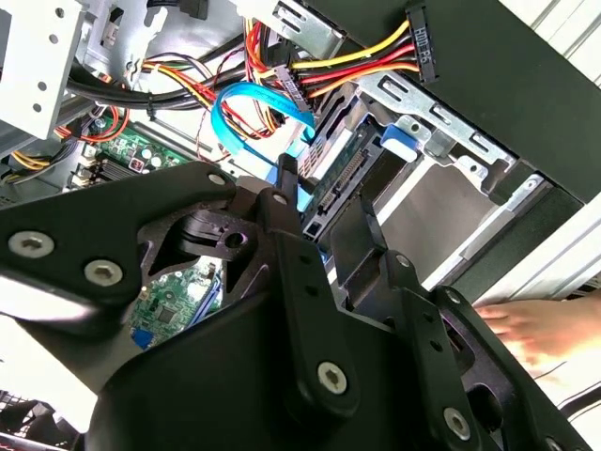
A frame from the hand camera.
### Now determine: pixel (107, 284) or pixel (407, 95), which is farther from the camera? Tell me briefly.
Looks like pixel (407, 95).

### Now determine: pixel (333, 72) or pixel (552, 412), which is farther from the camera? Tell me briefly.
Looks like pixel (333, 72).

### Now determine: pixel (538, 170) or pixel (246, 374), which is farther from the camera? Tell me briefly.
Looks like pixel (538, 170).

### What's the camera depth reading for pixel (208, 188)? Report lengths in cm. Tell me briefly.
About 10.2 cm from the camera.

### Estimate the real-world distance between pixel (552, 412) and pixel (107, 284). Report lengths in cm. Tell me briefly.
Around 10.7 cm, point to point.

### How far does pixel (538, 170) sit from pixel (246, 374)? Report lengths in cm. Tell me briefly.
That's roughly 15.1 cm.

